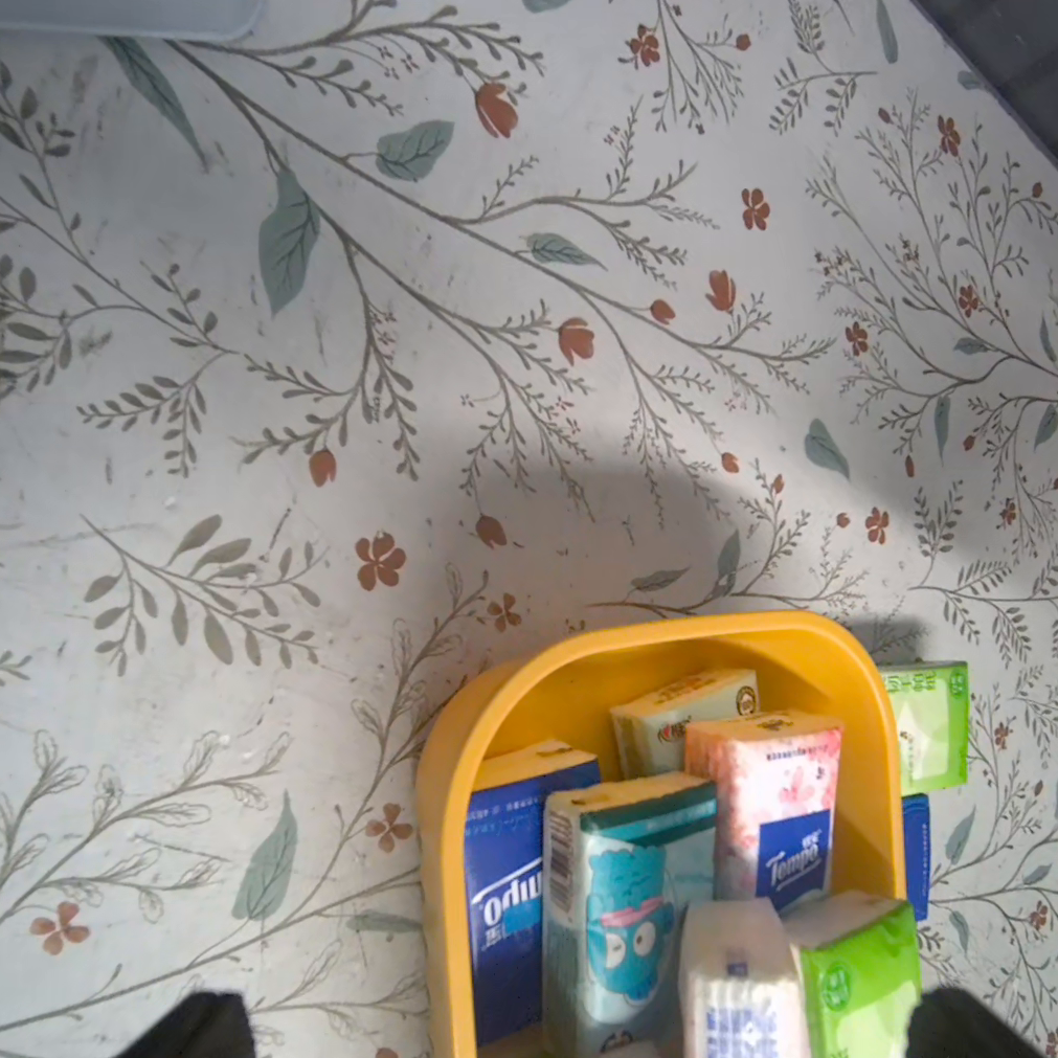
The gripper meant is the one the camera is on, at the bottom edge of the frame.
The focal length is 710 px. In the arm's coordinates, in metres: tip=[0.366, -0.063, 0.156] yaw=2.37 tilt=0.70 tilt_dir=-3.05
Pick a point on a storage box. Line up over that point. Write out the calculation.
Storage box: at (444, 827)
Spot straight below the gripper: (351, 823)
Gap right in the picture: about 0.007 m
Gap up in the picture: about 0.011 m
Picture right, in the arm's axes = (cos(yaw), sin(yaw)) = (cos(2.37), sin(2.37)) = (-0.717, 0.697)
Picture up, in the arm's axes = (-sin(yaw), cos(yaw)) = (-0.697, -0.717)
Move = gap right * picture right + gap up * picture up = 0.007 * (-0.717, 0.697) + 0.011 * (-0.697, -0.717) = (-0.013, -0.003) m
Target = tip + move = (0.366, -0.063) + (-0.013, -0.003) = (0.353, -0.066) m
Distance to move = sqrt((-0.013)^2 + (-0.003)^2) = 0.013 m
Lined up to begin with (within 0.02 m)? 0.013 < 0.02, so yes
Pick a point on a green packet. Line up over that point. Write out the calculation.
Green packet: at (927, 725)
Spot straight below the gripper: (351, 823)
Gap right in the picture: about 0.234 m
Gap up in the picture: about 0.019 m
Picture right, in the arm's axes = (cos(yaw), sin(yaw)) = (cos(2.37), sin(2.37)) = (-0.717, 0.697)
Picture up, in the arm's axes = (-sin(yaw), cos(yaw)) = (-0.697, -0.717)
Move = gap right * picture right + gap up * picture up = 0.234 * (-0.717, 0.697) + 0.019 * (-0.697, -0.717) = (-0.181, 0.149) m
Target = tip + move = (0.366, -0.063) + (-0.181, 0.149) = (0.185, 0.086) m
Distance to move = sqrt((-0.181)^2 + 0.149^2) = 0.234 m
Lined up to begin with (within 0.02 m)? 0.234 >= 0.02, so no
